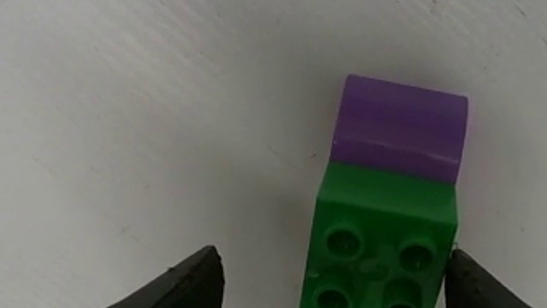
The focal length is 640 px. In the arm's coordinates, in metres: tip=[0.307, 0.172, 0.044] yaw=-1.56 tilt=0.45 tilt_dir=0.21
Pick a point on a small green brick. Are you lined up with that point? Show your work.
Small green brick: pixel (376, 258)
Where the gripper would land: (331, 262)
Error right in the image ≈ 0.011 m
Error up in the image ≈ 0.005 m
Image right, in the arm's axes = (cos(yaw), sin(yaw)) = (cos(-1.56), sin(-1.56)) = (0.011, -1.000)
Image up, in the arm's axes = (-sin(yaw), cos(yaw)) = (1.000, 0.011)
Move = error right × image right + error up × image up = 0.011 × (0.011, -1.000) + 0.005 × (1.000, 0.011) = (0.005, -0.011) m
Goal = tip + move = (0.307, 0.172) + (0.005, -0.011) = (0.312, 0.161) m
Distance to move = √(0.005² + (-0.011)²) = 0.012 m
Lined up (within 0.02 m)? 0.012 < 0.02, so yes
